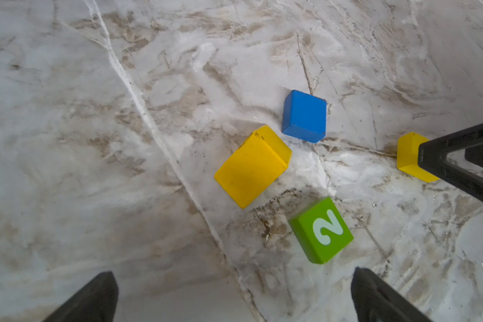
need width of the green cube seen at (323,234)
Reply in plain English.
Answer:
From the image, the width of the green cube seen at (323,234) is estimated at 33 mm.
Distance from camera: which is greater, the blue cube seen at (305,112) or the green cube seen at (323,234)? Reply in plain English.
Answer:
Of the blue cube seen at (305,112) and the green cube seen at (323,234), the more distant from the viewpoint is the blue cube.
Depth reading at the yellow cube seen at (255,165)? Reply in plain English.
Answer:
From the viewpoint of this photo, the yellow cube seen at (255,165) is 151 mm away.
